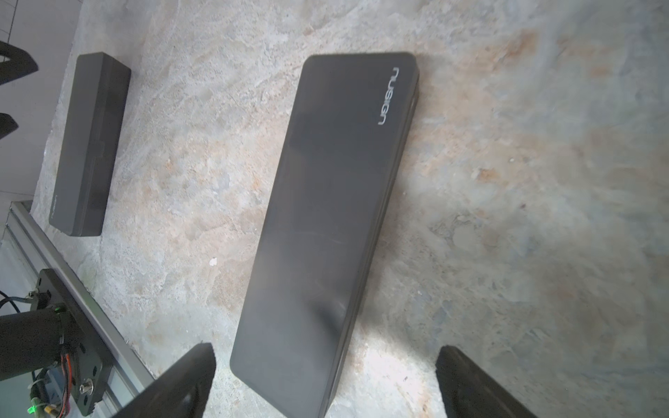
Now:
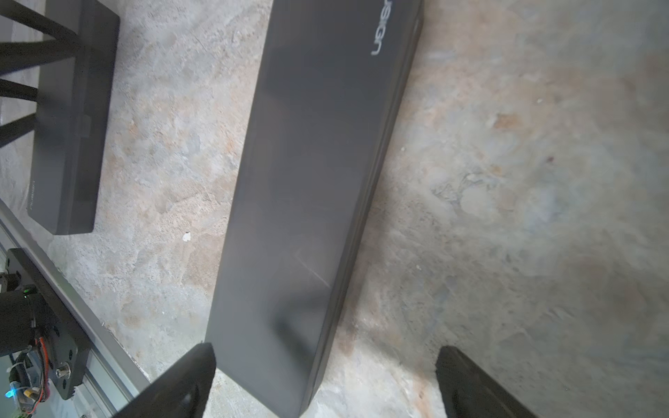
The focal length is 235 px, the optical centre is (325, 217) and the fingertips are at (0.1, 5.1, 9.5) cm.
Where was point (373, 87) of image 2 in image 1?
[380, 148]
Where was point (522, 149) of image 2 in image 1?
[501, 197]
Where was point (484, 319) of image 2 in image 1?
[476, 339]
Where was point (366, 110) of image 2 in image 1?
[374, 165]
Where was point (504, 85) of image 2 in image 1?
[484, 146]
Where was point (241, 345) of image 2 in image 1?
[265, 359]
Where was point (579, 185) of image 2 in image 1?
[547, 227]
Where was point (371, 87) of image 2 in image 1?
[378, 148]
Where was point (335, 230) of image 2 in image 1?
[349, 260]
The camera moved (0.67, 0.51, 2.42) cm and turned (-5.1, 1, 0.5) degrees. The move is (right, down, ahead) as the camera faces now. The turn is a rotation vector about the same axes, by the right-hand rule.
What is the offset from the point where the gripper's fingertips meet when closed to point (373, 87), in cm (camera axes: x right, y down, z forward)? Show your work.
Same point in image 1: (380, 148)
Lens distortion: small
Corrected for the turn = (380, 148) rotated by (5.1, -1, -0.5) degrees = (377, 124)
Parallax in y = 124 - 87 = 37 px
Pixels from centre = 124 - 217 = -93 px
Depth = (focal length * move down - pixels from centre * move ahead) / parallax = (235 * 0.51 - (-93) * 2.42) / 37 = (119.85 - (-225.06)) / 37 = 344.91 / 37 = 9.3 cm
Right of the camera: about 1.9 cm
Down from the camera: about -4.8 cm
From the fingertips = (right, down, depth) - fingertips = (1.9, -4.8, 9.3) - (0.1, 5.1, 9.5) = (1.8, -9.9, -0.2) cm
Would the fingertips close on that exact spot? no
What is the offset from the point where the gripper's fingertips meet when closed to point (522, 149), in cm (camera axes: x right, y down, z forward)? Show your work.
Same point in image 1: (501, 197)
Lens distortion: small
Corrected for the turn = (501, 197) rotated by (5.1, -1, -0.5) degrees = (496, 175)
Parallax in x = 496 - 522 = -26 px
Pixels from centre = 496 - 325 = 171 px
Depth = (focal length * move right - pixels from centre * move ahead) / parallax = (235 * 0.67 - 171 * 2.42) / (-26) = (157.45 - 413.82) / (-26) = -256.37 / (-26) = 9.9 cm
Right of the camera: about 8.3 cm
Down from the camera: about -2.7 cm
From the fingertips = (right, down, depth) - fingertips = (8.3, -2.7, 9.9) - (0.1, 5.1, 9.5) = (8.2, -7.8, 0.4) cm
Would the fingertips close on that exact spot? no
